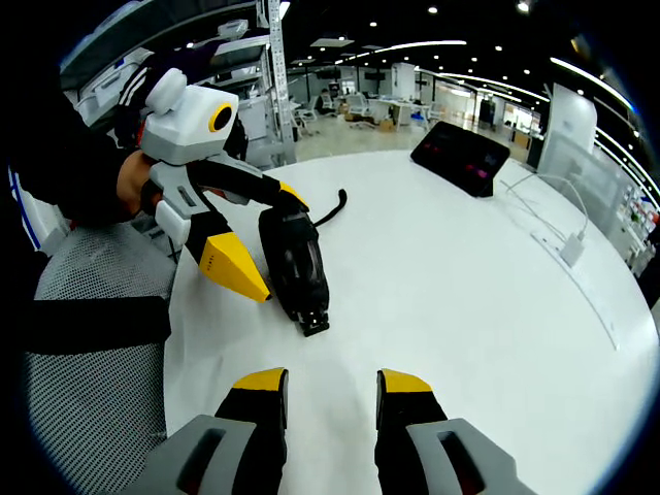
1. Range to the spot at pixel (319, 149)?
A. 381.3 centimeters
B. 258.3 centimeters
B. 258.3 centimeters
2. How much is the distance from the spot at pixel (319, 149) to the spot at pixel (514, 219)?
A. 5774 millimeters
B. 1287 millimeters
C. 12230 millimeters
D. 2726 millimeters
D. 2726 millimeters
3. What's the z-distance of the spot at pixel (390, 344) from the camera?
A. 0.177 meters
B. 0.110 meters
A. 0.177 meters
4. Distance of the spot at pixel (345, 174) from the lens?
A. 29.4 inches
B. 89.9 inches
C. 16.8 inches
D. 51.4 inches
C. 16.8 inches
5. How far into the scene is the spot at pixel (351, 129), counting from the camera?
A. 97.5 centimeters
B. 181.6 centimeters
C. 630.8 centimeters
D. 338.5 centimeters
D. 338.5 centimeters
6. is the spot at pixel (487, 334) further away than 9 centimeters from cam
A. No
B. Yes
B. Yes
